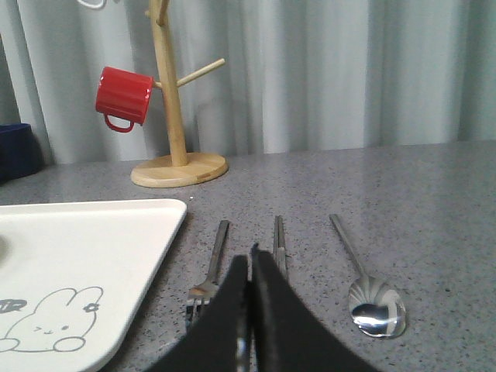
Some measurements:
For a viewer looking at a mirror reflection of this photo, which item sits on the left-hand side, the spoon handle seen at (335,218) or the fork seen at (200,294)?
the spoon handle

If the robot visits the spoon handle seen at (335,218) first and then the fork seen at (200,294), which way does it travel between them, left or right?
left

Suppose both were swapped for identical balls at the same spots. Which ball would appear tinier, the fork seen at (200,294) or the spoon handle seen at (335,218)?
the spoon handle

